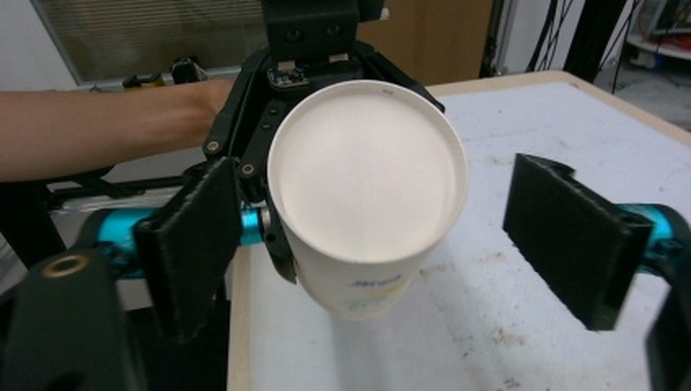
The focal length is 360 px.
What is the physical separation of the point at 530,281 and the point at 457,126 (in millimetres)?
254

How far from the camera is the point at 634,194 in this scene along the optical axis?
35.1 cm

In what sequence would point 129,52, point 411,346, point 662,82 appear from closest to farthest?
point 411,346
point 662,82
point 129,52

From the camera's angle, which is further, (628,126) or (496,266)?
(628,126)

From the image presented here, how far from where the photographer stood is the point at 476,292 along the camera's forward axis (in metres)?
0.273

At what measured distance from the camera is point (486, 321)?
253mm

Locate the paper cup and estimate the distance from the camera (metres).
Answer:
(365, 175), 0.103 metres

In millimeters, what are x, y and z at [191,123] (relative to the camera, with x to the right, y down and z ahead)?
(-138, -65, 318)

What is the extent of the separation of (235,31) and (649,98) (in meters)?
2.542

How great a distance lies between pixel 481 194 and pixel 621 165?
0.172 metres

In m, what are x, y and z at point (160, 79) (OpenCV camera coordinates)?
(-1.175, -0.740, 2.245)

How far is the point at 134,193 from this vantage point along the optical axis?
1442 mm

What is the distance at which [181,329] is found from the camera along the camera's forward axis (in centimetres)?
7.1

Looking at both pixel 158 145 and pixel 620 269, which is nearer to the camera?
pixel 620 269

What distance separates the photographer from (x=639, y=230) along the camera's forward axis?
0.214 ft

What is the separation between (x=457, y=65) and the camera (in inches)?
75.04

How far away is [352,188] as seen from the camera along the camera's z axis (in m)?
0.101
